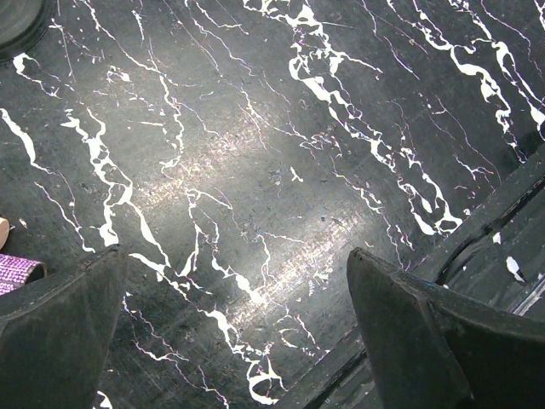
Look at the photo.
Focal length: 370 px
Estimate depth: the point at column 220, row 162. [cm] Around 30.6 cm.
Estimate depth: the point at column 220, row 133. [cm] Around 30.9 cm.
Estimate depth: the point at column 158, row 24. [cm] Around 30.8 cm.
Estimate depth: the point at column 215, row 257. [cm] Around 29.5 cm.
Estimate depth: the point at column 159, row 128. [cm] Around 29.7 cm.
Estimate depth: the point at column 247, row 196. [cm] Around 30.8 cm.
depth from camera for the point at column 352, row 72
[cm] Around 34.9 cm.
